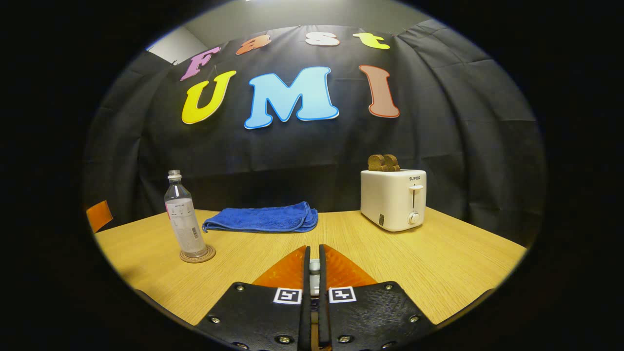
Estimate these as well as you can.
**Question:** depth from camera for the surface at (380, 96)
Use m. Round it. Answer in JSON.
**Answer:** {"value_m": 0.51}

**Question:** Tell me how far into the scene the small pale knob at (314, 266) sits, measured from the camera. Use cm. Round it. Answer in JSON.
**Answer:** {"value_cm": 10}

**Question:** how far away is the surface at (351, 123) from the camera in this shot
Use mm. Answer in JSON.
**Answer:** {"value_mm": 516}

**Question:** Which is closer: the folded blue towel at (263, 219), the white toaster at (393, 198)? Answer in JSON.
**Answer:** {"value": "white toaster"}

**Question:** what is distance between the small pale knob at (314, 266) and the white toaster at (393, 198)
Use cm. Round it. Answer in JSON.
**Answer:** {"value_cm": 29}

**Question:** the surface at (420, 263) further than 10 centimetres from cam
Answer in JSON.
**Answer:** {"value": true}

